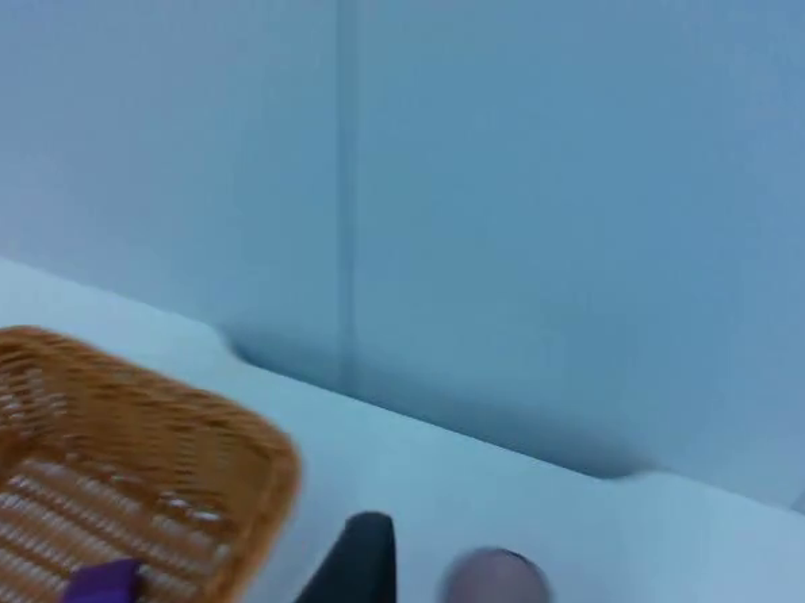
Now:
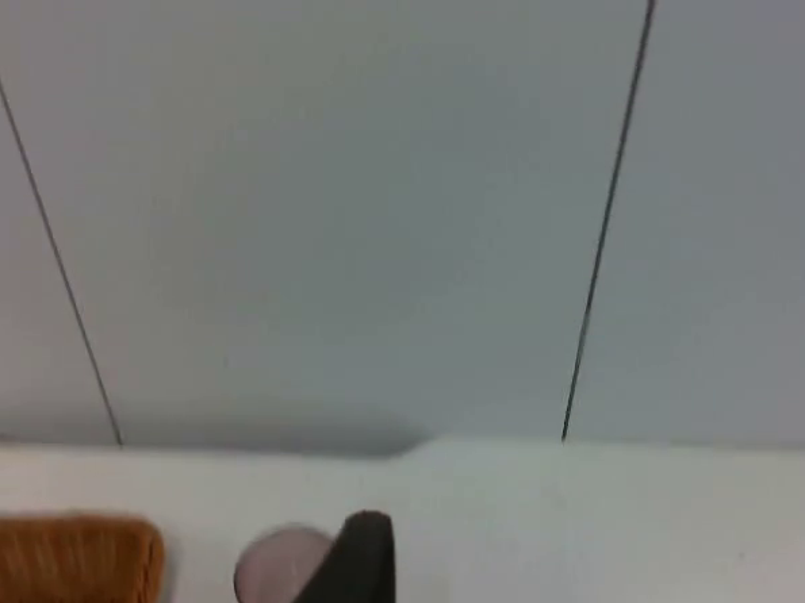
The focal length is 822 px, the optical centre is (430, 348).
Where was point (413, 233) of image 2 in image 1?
[724, 273]
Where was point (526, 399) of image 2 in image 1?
[788, 463]
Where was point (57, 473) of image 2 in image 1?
[294, 401]
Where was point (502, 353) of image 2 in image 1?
[779, 413]
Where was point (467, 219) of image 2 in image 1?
[794, 274]
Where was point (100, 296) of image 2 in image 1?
[376, 253]
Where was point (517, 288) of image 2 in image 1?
out of view
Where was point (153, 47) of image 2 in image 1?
[506, 31]
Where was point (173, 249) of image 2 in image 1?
[460, 228]
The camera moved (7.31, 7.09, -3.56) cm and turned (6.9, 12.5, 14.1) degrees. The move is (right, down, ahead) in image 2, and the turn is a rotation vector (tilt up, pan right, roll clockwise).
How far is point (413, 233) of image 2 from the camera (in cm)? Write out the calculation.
In image 1: (724, 273)
Lens distortion: small
With the camera's turn undone = (724, 273) rotated by (-6.9, -12.5, -14.1) degrees = (520, 329)
Shift in x = 520 − 413 = 107 px
Pixels from centre = 520 − 430 = 90 px
Depth = (focal length × move right − pixels from centre × move ahead) ÷ shift = (822 × 7.31 − 90 × (-3.56)) ÷ 107 = (6008.82 − (-320.4)) ÷ 107 = 6329.22 ÷ 107 = 59.2 cm
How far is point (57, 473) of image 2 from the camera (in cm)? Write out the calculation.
In image 1: (294, 401)
Lens distortion: small
With the camera's turn undone = (294, 401) rotated by (-6.9, -12.5, -14.1) degrees = (129, 565)
Shift in y = 565 − 473 = 92 px
Pixels from centre = 565 − 348 = 217 px
Depth = (focal length × move down − pixels from centre × move ahead) ÷ shift = (822 × 7.09 − 217 × (-3.56)) ÷ 92 = (5827.98 − (-772.52)) ÷ 92 = 6600.5 ÷ 92 = 71.7 cm
